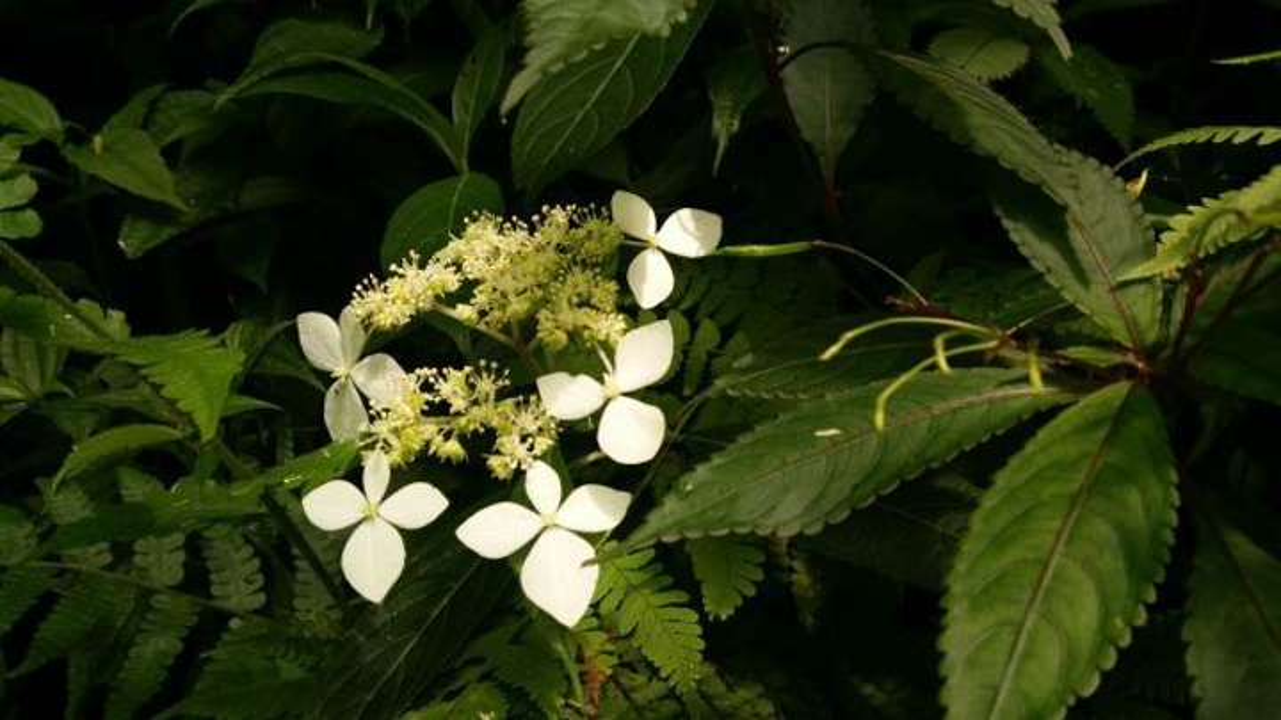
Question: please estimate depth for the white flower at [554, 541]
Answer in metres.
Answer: 0.48

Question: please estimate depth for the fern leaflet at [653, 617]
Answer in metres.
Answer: 0.51

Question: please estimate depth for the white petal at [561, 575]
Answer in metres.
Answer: 0.48

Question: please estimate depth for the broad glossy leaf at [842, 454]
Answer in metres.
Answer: 0.44

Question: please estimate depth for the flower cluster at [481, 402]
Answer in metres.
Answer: 0.52

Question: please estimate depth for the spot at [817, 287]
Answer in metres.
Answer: 0.57

